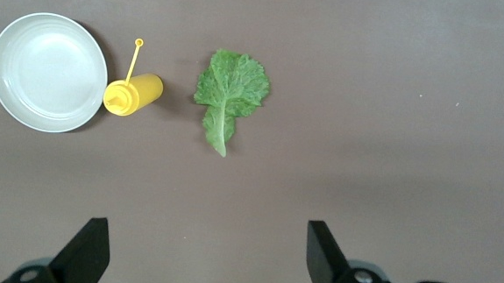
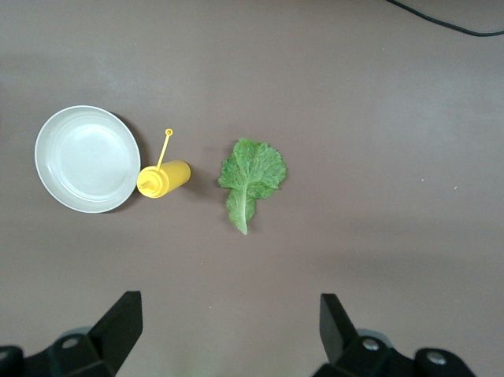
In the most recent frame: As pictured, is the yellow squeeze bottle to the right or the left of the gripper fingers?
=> Left
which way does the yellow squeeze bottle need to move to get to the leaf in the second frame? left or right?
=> Right
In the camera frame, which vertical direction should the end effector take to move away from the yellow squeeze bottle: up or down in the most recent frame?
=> Down
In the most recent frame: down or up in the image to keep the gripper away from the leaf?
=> Down
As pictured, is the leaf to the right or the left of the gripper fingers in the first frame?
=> Right
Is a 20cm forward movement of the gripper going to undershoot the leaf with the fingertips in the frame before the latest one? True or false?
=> True
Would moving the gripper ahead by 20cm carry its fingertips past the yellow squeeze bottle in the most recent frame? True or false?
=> False
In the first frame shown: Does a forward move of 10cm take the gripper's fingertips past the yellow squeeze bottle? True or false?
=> False
